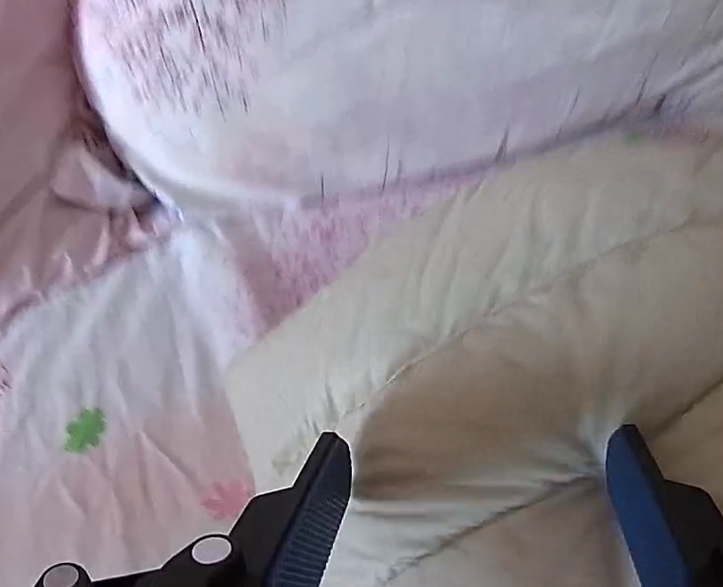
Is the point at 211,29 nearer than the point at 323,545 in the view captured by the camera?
No

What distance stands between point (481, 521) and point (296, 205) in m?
0.242

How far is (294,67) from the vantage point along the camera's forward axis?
28.0 cm

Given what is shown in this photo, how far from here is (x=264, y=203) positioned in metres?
0.318

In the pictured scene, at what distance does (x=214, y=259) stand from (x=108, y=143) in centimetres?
8.9

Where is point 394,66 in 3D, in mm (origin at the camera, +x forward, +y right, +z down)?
(282, 14, -124)

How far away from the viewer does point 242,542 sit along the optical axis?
3.28 inches

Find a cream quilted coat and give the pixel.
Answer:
(573,365)

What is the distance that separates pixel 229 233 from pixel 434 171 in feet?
0.412

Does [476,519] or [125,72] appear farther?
[125,72]

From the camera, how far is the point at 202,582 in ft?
0.233

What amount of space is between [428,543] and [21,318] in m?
0.220

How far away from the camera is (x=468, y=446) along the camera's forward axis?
117 millimetres

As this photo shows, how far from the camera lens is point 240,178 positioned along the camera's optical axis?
31.0cm

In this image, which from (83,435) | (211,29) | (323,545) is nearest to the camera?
(323,545)

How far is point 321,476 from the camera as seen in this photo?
102 mm

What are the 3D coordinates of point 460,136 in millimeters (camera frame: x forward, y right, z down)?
(312, 56, -93)

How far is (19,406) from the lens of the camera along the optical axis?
0.709 feet
